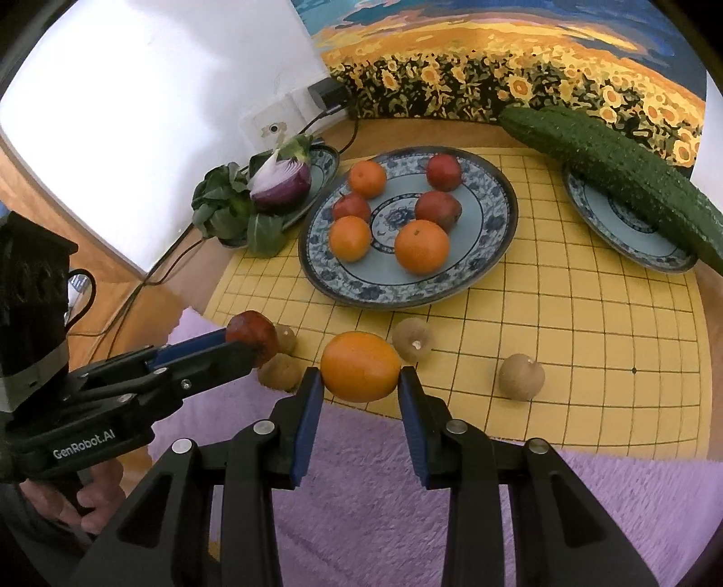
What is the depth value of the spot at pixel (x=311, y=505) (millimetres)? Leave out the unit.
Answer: 127
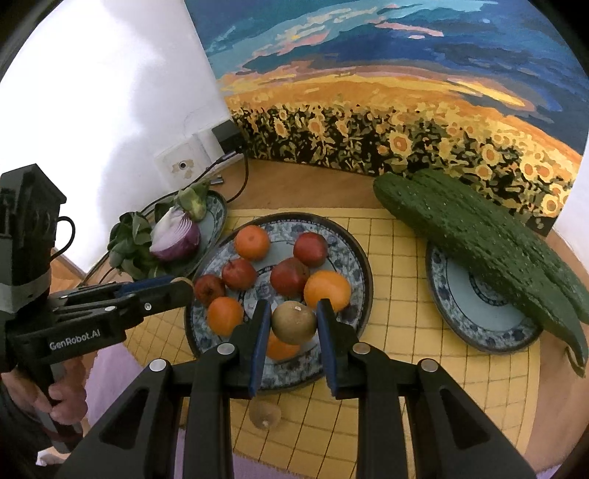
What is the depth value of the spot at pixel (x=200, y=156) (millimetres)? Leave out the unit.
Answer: 364
